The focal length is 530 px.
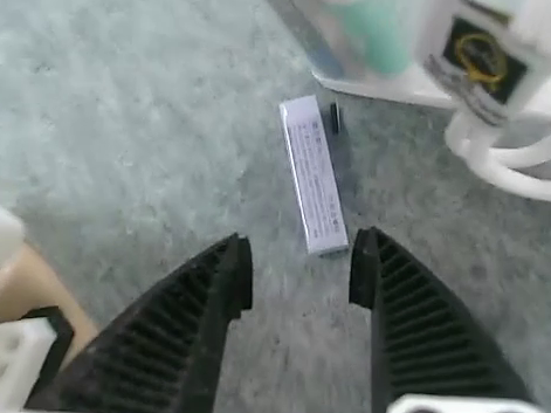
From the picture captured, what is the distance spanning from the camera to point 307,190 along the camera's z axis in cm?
20.8

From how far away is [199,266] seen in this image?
0.122m

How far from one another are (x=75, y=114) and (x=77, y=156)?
0.018 meters

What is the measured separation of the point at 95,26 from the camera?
0.229m

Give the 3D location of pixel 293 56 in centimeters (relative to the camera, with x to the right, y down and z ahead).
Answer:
(0.7, -6.2, 21.7)

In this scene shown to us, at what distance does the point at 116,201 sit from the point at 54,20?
86mm

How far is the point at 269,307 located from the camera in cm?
20.3

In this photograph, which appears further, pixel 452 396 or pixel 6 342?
pixel 6 342

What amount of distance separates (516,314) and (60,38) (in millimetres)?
215

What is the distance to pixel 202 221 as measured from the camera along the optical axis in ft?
0.693

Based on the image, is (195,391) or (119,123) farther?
(119,123)

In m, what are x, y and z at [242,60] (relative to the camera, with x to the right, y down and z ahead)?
(-0.014, -0.061, 0.219)

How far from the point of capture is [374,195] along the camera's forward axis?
0.673 feet

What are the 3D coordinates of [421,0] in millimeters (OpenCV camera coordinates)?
(60, -85, 214)

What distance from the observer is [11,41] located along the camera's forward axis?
0.761ft

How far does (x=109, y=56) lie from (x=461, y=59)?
0.165 metres

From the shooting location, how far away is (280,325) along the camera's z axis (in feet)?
0.663

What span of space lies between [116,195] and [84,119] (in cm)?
3.6

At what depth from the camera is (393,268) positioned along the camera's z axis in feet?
0.397

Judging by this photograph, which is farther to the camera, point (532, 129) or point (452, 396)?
point (532, 129)

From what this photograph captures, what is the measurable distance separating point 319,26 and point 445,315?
10.3 cm
